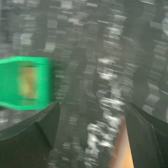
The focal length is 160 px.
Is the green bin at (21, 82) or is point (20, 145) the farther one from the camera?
green bin at (21, 82)
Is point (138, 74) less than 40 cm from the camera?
yes
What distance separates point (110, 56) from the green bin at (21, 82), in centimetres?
31.4
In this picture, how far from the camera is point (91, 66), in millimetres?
333
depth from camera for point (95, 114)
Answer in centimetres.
32.6
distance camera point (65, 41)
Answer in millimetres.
389
